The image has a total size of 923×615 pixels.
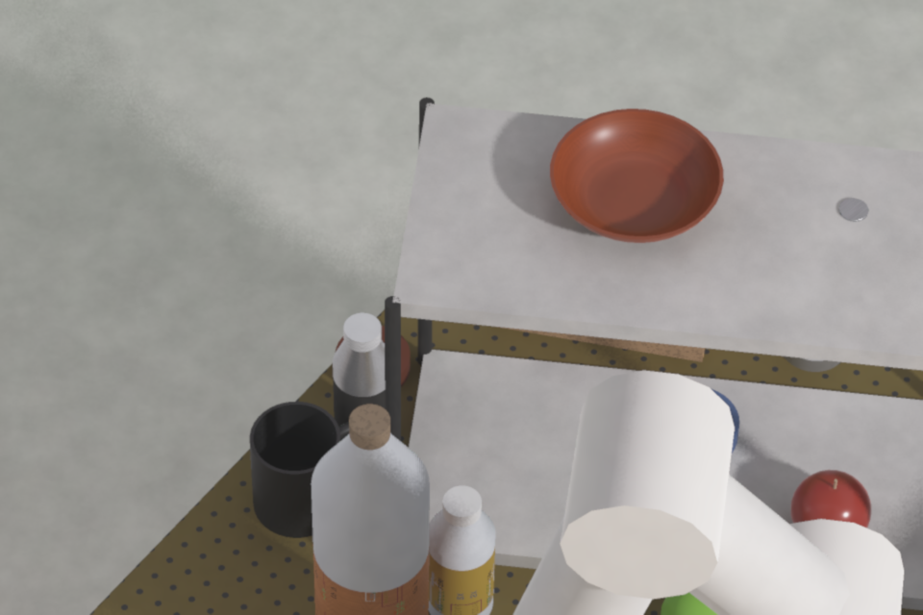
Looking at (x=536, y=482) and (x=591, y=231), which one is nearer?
(x=591, y=231)

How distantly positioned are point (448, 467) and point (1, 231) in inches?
45.20

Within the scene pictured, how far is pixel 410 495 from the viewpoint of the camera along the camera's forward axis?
8.398 feet

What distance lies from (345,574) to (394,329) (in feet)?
0.616

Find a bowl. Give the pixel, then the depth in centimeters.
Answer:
(636, 175), 265.3 centimeters

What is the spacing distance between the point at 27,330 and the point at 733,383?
3.647 feet

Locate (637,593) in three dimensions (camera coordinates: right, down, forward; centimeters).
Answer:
(11.1, 17.9, 218.5)

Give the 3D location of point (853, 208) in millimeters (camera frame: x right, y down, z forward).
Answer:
(297, -75, 2638)

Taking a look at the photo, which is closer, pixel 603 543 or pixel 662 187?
pixel 603 543

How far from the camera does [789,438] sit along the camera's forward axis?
2.887 meters

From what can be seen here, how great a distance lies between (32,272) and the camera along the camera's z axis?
3.837 m

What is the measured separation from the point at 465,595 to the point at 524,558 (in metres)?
0.084

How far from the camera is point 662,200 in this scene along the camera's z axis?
2638 millimetres

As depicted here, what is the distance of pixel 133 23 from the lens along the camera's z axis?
4077 millimetres

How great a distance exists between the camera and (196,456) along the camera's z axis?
3.680 m

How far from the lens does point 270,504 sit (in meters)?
2.810

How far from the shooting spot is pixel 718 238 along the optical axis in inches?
103.14
